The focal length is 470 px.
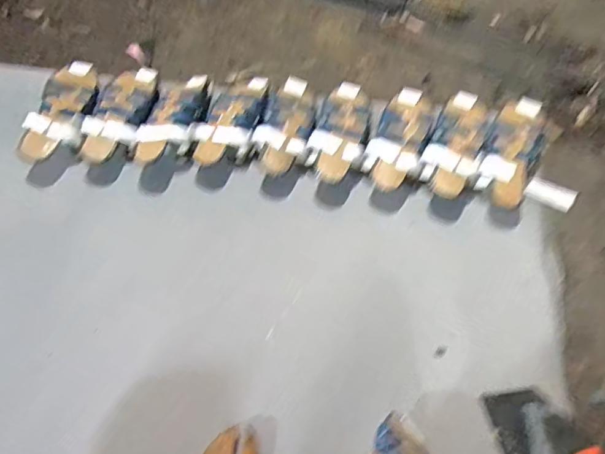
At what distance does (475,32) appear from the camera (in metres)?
1.079

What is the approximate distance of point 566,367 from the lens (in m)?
0.706

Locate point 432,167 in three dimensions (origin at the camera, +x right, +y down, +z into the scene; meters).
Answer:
(0.225, -0.104, 0.823)

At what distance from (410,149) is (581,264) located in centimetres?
34.8

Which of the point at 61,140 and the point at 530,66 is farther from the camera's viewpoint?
the point at 530,66

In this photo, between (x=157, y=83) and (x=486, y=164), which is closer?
(x=486, y=164)

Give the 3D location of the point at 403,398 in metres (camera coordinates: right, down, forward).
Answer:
(0.146, 0.247, 0.685)

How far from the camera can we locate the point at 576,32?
108.8cm

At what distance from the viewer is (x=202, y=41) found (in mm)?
1056

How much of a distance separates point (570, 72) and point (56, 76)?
1.038m

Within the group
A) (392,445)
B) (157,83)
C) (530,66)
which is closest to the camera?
(392,445)

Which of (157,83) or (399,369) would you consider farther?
(157,83)

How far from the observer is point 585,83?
100.4cm

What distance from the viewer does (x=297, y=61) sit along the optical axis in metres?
1.030

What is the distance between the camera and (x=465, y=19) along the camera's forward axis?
1.094 m

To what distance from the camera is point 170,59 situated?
40.24 inches

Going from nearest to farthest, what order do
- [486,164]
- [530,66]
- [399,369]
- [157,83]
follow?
[399,369] < [486,164] < [157,83] < [530,66]

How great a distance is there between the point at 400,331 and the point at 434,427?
0.144 m

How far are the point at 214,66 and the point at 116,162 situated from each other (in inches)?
12.40

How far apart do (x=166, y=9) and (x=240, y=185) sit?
0.529 metres

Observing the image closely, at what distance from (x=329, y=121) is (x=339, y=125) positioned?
0.78 inches

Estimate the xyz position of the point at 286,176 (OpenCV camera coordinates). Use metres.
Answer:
(-0.028, -0.089, 0.848)

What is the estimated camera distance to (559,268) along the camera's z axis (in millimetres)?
773
